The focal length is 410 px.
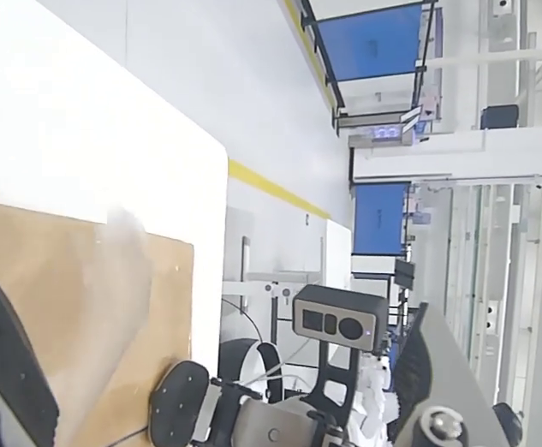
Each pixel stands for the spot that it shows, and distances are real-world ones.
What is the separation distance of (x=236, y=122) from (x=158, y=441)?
2481 millimetres

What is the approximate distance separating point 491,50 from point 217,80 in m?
4.753

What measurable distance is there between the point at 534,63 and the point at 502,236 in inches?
93.42

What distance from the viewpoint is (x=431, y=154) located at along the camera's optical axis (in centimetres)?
593.9

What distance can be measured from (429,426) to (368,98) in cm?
568.5

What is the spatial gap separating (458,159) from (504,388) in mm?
3360

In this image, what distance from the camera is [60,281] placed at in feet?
0.542

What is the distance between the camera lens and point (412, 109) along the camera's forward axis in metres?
5.606

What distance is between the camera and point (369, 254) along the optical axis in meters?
6.510

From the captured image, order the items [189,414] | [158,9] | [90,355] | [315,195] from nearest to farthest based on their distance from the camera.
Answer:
[90,355], [189,414], [158,9], [315,195]

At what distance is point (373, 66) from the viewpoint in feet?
15.541

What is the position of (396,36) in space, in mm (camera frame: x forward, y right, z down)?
(4178, 1123, -1696)

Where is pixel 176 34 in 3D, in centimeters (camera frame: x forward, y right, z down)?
(189.0, -41.9, -83.3)

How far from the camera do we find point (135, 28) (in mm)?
1588

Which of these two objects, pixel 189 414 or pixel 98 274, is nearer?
pixel 98 274

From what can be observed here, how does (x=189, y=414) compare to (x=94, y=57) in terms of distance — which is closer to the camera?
(x=189, y=414)

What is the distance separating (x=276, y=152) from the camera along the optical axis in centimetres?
340.4

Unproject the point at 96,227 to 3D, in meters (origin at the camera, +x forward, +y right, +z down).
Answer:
(0.194, -0.085, 0.001)

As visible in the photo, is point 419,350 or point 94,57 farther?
point 94,57

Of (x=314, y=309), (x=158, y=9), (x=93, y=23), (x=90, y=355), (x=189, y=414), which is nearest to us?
(x=90, y=355)

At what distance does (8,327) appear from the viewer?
9.3cm

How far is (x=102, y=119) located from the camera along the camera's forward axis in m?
0.438

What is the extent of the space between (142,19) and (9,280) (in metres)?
1.745
